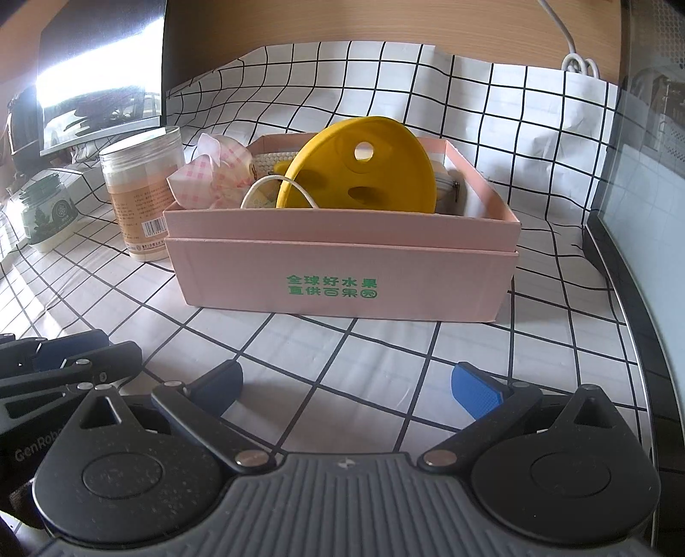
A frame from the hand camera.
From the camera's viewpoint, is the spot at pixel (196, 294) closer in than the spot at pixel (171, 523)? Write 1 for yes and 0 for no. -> 0
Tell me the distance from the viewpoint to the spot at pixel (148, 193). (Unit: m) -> 0.203 meters from the camera.
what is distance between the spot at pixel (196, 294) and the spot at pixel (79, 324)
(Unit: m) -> The distance is about 0.105 meters.
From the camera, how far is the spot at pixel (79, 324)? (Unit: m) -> About 0.176 meters from the camera.
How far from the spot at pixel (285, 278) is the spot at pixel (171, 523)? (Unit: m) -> It comes to 0.144 meters.
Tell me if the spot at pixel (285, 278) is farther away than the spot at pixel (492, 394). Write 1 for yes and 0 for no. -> 1
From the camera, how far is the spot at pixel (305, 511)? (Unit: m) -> That's 0.044 meters.
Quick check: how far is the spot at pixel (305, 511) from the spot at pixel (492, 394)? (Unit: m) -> That's roughly 0.070 meters.
